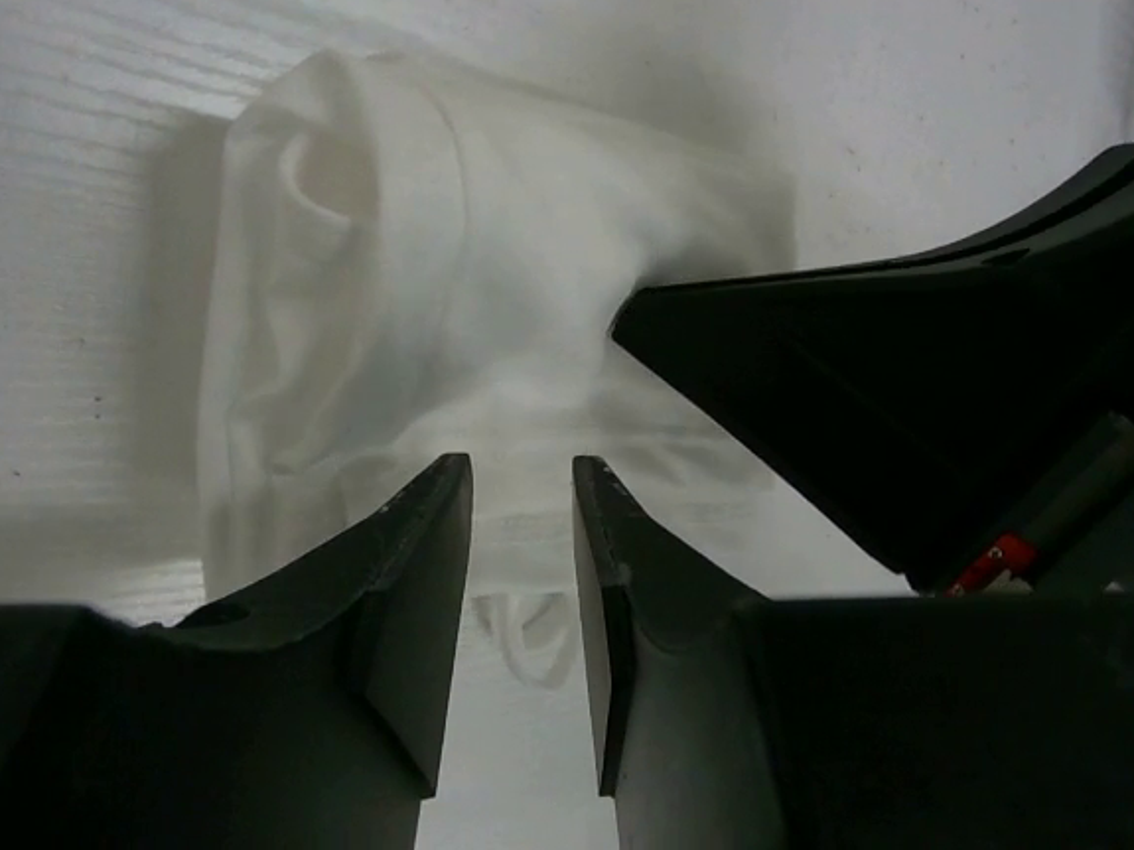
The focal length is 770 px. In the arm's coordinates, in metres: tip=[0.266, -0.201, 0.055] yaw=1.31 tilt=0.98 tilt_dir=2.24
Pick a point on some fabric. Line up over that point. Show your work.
Fabric: at (440, 229)
Where the gripper would land: (433, 447)
Offset right in the picture ≈ -0.010 m
Offset up in the picture ≈ 0.046 m
Picture right, in the arm's axes = (cos(yaw), sin(yaw)) = (cos(1.31), sin(1.31)) = (0.258, 0.966)
Picture up, in the arm's axes = (-sin(yaw), cos(yaw)) = (-0.966, 0.258)
Move = offset right * picture right + offset up * picture up = -0.010 * (0.258, 0.966) + 0.046 * (-0.966, 0.258) = (-0.047, 0.002) m
Target = tip + move = (0.266, -0.201) + (-0.047, 0.002) = (0.219, -0.199) m
Distance to move = sqrt((-0.047)^2 + 0.002^2) = 0.047 m
Lined up to begin with (within 0.02 m)? 0.047 >= 0.02, so no
